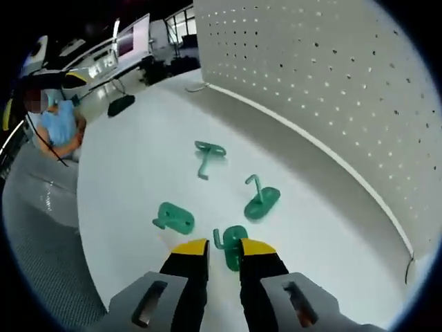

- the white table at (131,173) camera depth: 0.187 metres
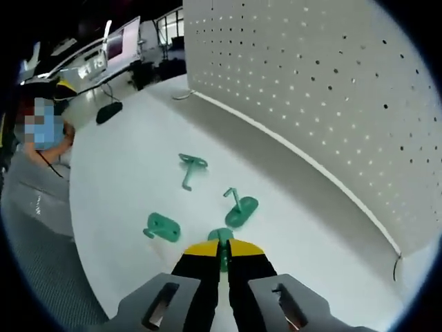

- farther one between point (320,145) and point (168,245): point (320,145)
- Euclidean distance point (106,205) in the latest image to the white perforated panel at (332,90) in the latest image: 0.348 metres
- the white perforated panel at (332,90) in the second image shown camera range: 0.124 metres
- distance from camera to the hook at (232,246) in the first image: 0.123 metres
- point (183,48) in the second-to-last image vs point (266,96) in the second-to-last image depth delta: 1.607 metres
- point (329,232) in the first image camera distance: 0.124 metres
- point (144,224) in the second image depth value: 0.154 metres
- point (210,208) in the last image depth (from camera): 0.171 metres
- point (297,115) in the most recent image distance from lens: 0.189 metres
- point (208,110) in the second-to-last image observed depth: 0.272 metres
